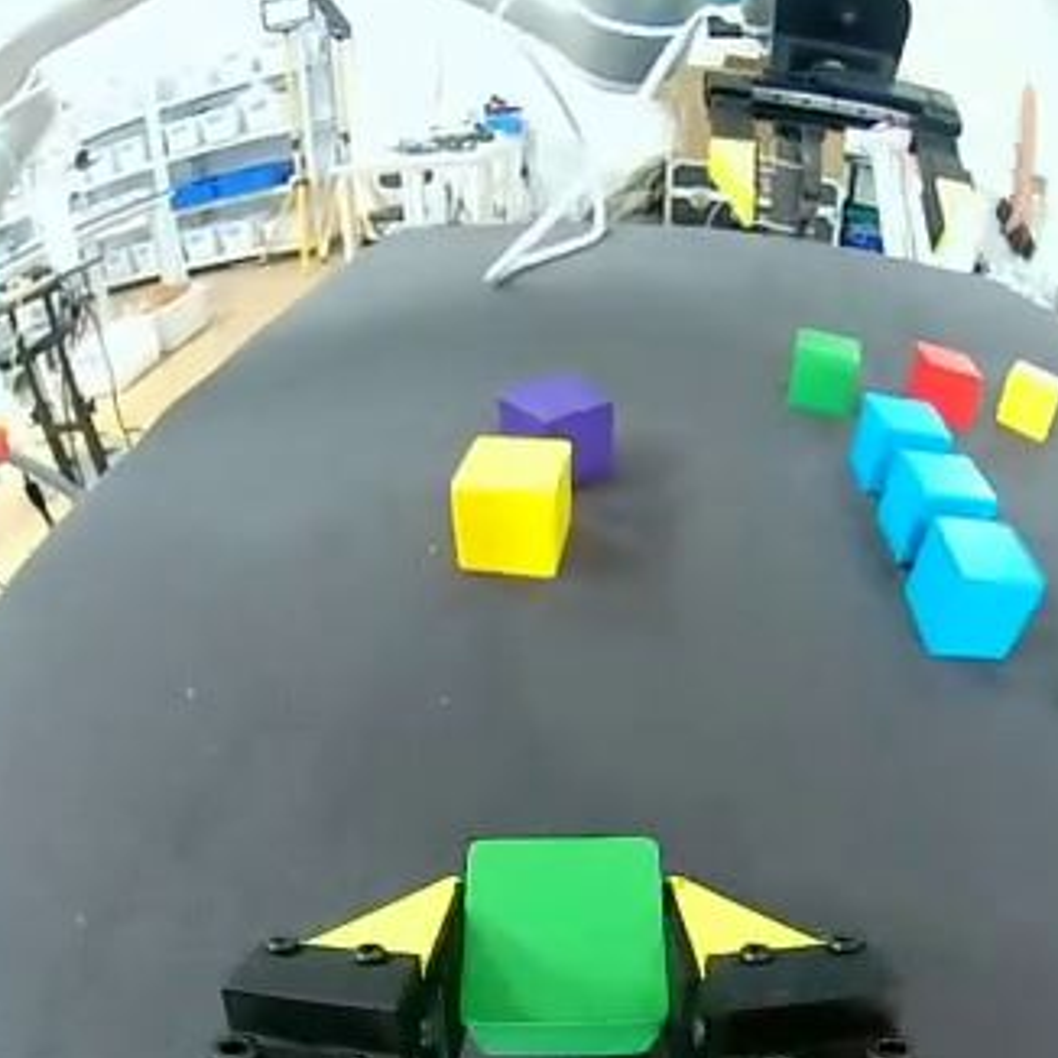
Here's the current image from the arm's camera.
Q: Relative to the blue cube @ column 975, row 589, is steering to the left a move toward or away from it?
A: away from
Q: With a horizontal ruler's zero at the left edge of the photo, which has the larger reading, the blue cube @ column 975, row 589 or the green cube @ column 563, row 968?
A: the blue cube
